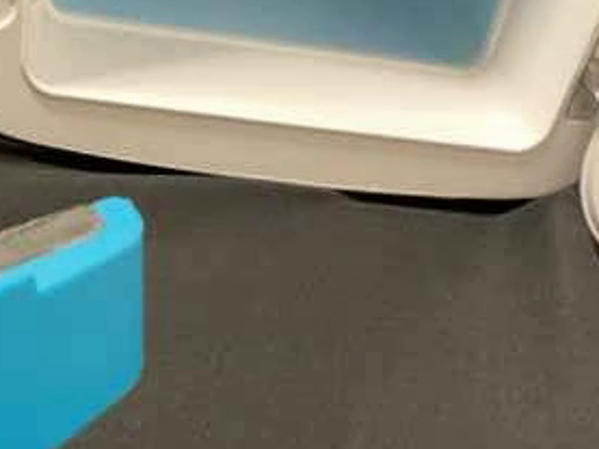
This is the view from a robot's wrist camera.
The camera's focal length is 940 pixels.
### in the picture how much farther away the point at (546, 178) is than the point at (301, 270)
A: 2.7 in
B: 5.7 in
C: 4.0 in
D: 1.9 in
A

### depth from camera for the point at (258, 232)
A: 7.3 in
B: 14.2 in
B

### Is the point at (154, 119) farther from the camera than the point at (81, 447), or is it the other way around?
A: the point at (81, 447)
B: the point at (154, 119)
B

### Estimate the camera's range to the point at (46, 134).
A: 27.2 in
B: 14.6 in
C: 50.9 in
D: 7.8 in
B

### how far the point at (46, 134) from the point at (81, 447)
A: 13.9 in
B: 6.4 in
B

